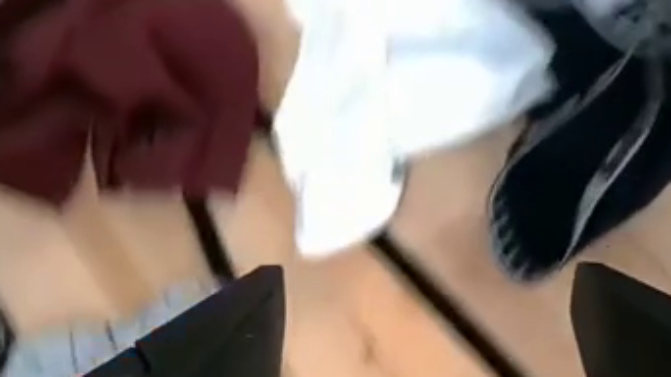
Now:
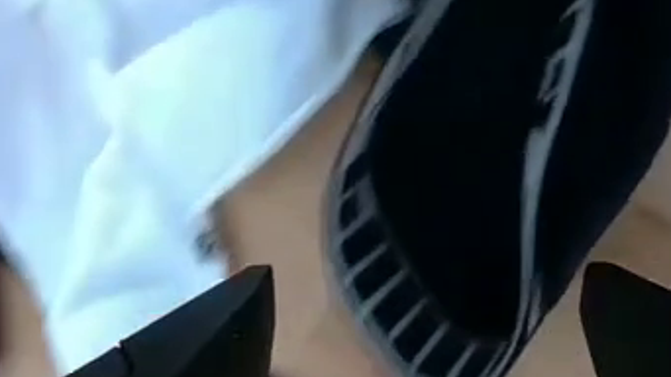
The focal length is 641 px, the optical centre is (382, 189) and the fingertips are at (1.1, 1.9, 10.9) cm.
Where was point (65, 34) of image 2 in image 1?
[358, 31]
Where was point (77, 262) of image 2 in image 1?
[319, 160]
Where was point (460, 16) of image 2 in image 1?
[576, 123]
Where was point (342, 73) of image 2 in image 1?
[507, 117]
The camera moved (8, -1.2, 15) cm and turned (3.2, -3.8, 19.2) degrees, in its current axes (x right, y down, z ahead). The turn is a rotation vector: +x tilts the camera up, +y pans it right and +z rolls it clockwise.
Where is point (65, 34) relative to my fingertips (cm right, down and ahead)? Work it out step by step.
Same point in image 1: (358, 31)
Lens distortion: small
Corrected for the turn = (358, 31) rotated by (-3.2, 3.8, -19.2) degrees = (356, 78)
Shift in x = 356 - 65 = 291 px
Pixels from centre = 356 - 382 = -26 px
Depth = (focal length * move right - pixels from centre * move ahead) / shift = (641 * 8 - (-26) * 15) / 291 = (5128 - (-390)) / 291 = 5518 / 291 = 19.0 cm
Right of the camera = (x - centre x) * depth / focal length = (65 - 382) * 19.0 / 641 = -9.4 cm
Down from the camera = (y - centre y) * depth / focal length = (34 - 189) * 19.0 / 641 = -4.6 cm
Offset = (right, down, depth) - fingertips = (-9.4, -4.6, 19.0) - (1.1, 1.9, 10.9) = (-10.5, -6.5, 8.1) cm
Between the fingers? no
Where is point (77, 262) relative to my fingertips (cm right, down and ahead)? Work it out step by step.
Same point in image 1: (319, 160)
Lens distortion: small
Corrected for the turn = (319, 160) rotated by (-3.2, 3.8, -19.2) degrees = (361, 210)
Shift in x = 361 - 77 = 284 px
Pixels from centre = 361 - 382 = -21 px
Depth = (focal length * move right - pixels from centre * move ahead) / shift = (641 * 8 - (-21) * 15) / 284 = (5128 - (-315)) / 284 = 5443 / 284 = 19.2 cm
Right of the camera = (x - centre x) * depth / focal length = (77 - 382) * 19.2 / 641 = -9.1 cm
Down from the camera = (y - centre y) * depth / focal length = (262 - 189) * 19.2 / 641 = 2.2 cm
Offset = (right, down, depth) - fingertips = (-9.1, 2.2, 19.2) - (1.1, 1.9, 10.9) = (-10.2, 0.3, 8.3) cm
Between the fingers? no
